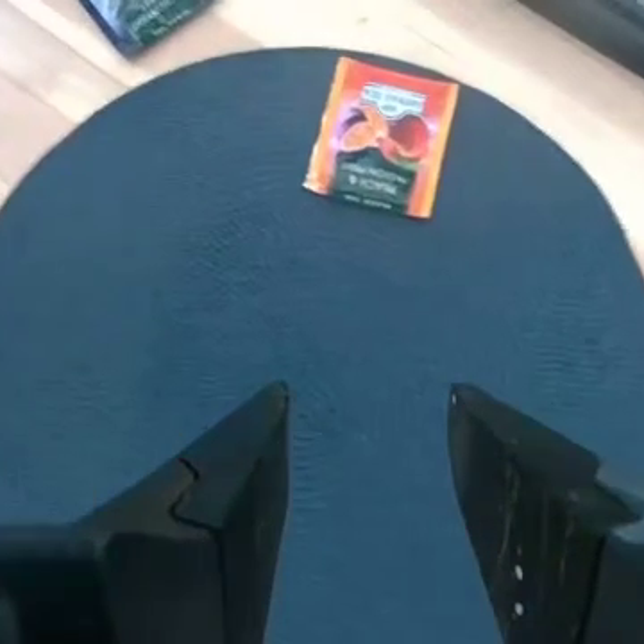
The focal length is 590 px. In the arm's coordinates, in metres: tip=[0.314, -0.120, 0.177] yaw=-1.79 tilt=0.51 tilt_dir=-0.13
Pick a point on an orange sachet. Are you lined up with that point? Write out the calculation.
Orange sachet: at (387, 117)
Spot straight below the gripper: (360, 412)
Offset right in the picture ≈ 0.015 m
Offset up in the picture ≈ 0.154 m
Picture right, in the arm's axes = (cos(yaw), sin(yaw)) = (cos(-1.79), sin(-1.79)) = (-0.217, -0.976)
Picture up, in the arm's axes = (-sin(yaw), cos(yaw)) = (0.976, -0.217)
Move = offset right × picture right + offset up × picture up = 0.015 × (-0.217, -0.976) + 0.154 × (0.976, -0.217) = (0.147, -0.048) m
Target = tip + move = (0.314, -0.120) + (0.147, -0.048) = (0.461, -0.168) m
Distance to move = √(0.147² + (-0.048)²) = 0.155 m
Lined up (within 0.02 m)? 0.155 ≥ 0.02, so no
